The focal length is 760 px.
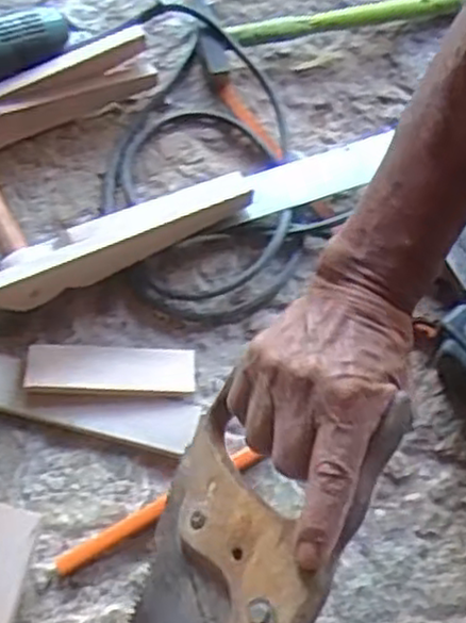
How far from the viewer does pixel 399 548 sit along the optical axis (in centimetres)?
50.3

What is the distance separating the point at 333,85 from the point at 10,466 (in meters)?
0.425

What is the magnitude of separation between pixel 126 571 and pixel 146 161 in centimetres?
32.2

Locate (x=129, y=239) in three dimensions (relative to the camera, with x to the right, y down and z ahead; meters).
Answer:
(-0.073, -0.051, 0.530)

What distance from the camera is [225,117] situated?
0.646 metres

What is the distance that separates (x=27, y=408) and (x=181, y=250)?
0.167 meters

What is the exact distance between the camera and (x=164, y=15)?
66.9 cm

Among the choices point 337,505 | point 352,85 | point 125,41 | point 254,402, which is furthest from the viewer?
point 352,85

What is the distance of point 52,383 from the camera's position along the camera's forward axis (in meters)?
0.510

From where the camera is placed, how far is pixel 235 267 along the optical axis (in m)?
0.584

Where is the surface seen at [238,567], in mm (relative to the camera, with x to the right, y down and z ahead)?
(3, 138, 408)

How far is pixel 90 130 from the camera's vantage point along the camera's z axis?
0.629 meters

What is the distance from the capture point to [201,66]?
676 mm

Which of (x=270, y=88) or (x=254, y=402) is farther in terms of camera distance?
(x=270, y=88)

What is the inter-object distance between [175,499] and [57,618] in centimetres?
10.7

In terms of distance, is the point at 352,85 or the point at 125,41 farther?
the point at 352,85

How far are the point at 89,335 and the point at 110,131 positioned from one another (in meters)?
0.187

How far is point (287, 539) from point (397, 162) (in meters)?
0.215

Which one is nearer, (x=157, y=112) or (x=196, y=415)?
(x=196, y=415)

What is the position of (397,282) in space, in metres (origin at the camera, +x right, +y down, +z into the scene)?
(0.090, -0.015, 0.433)

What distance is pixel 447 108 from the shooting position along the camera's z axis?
419mm

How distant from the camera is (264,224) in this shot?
1.912ft

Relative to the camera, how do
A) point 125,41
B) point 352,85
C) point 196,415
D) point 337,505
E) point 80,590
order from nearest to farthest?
point 337,505 → point 80,590 → point 196,415 → point 125,41 → point 352,85
